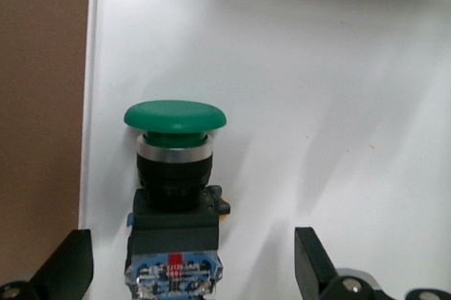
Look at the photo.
Q1. If I want the fingers aimed exactly at the green button at (x=171, y=122), how do I shift them without going forward?
A1. 0.2 inches to the left and 2.2 inches up to line up with the green button at (x=171, y=122).

Q2. How far into the scene is the green button at (x=171, y=122), counting from the camera?
A2. The green button at (x=171, y=122) sits about 5.0 inches away.

